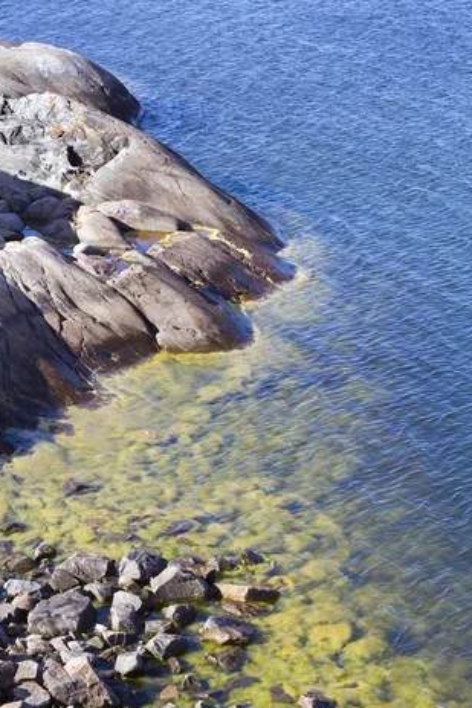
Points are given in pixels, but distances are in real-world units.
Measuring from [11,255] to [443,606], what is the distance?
72.1 feet

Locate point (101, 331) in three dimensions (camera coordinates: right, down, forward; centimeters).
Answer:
(-490, -81, 4487)

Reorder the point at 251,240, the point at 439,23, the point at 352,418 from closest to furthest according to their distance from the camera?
the point at 352,418 < the point at 251,240 < the point at 439,23

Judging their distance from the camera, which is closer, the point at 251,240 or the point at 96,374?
the point at 96,374

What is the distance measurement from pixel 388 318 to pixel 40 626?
2302cm

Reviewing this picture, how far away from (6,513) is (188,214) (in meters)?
22.6

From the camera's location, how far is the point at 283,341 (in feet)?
154

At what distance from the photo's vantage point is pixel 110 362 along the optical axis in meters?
44.2

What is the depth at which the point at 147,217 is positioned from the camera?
177ft

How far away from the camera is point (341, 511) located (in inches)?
1414

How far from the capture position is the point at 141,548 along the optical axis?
3394cm

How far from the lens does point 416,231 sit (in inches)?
2186

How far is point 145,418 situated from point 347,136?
1161 inches

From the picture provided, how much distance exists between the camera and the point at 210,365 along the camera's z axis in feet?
148

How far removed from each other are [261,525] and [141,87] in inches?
1825

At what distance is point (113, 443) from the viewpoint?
39.7 meters

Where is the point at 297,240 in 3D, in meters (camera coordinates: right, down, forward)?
(2.76, -5.13, 55.86)

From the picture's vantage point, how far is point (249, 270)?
5188cm

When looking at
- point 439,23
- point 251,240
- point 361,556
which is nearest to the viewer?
point 361,556

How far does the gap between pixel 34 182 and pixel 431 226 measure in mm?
18175

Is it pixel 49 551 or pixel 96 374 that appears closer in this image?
pixel 49 551

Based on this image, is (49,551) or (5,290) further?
(5,290)

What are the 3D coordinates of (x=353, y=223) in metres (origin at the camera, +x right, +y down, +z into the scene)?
(5.40, -5.99, 56.89)
